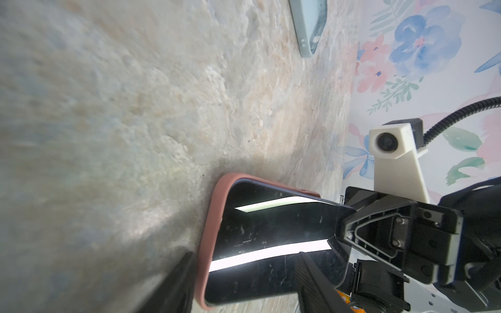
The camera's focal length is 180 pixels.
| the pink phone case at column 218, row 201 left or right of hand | left |
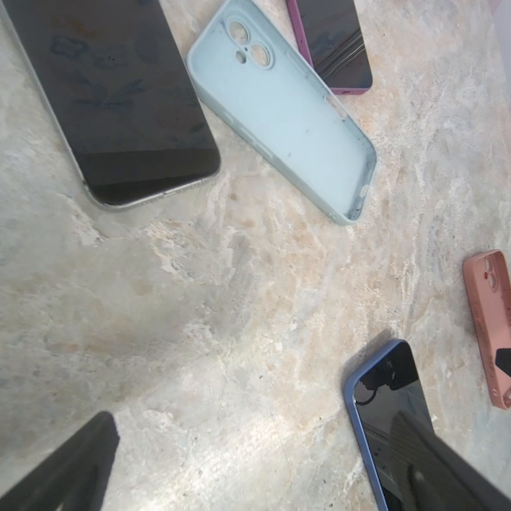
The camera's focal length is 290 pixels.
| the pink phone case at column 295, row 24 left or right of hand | right |
